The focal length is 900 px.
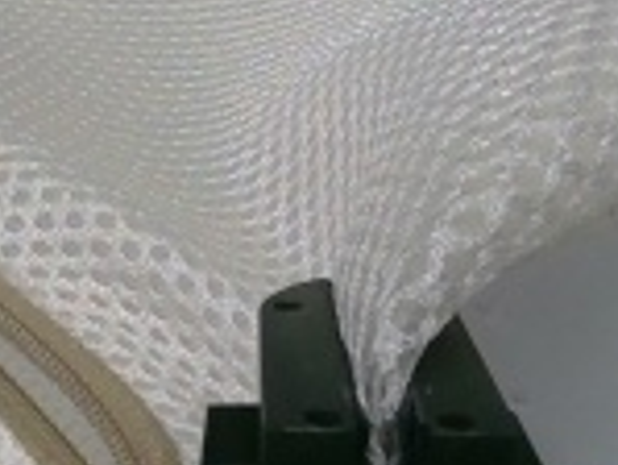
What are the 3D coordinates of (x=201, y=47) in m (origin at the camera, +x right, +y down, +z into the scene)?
(-0.026, -0.043, 0.216)

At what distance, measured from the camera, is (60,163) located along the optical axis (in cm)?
15.6

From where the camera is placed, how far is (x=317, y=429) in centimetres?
7.7

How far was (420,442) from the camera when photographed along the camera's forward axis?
0.078 meters

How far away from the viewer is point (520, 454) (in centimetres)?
7.6

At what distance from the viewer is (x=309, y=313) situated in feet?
0.327

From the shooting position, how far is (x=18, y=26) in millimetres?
206

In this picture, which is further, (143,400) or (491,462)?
(143,400)

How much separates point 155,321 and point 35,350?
0.017 meters

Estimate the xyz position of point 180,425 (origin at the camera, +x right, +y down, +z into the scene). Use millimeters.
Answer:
(-16, 25, 113)

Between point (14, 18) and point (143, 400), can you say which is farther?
point (14, 18)

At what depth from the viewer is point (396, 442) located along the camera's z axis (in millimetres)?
85

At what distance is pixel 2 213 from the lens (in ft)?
0.464

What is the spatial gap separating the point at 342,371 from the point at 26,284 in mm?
64

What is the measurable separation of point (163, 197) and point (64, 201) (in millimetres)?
29

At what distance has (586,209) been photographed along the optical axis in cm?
10.7

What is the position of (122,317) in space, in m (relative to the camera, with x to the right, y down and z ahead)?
(-0.026, 0.012, 0.126)

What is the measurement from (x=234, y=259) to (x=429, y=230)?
0.052 m

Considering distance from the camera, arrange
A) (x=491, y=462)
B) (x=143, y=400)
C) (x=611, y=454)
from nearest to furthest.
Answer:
(x=491, y=462) < (x=143, y=400) < (x=611, y=454)

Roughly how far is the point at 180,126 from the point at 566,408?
98mm

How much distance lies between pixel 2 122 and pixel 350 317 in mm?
96

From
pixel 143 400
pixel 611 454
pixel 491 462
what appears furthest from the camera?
pixel 611 454
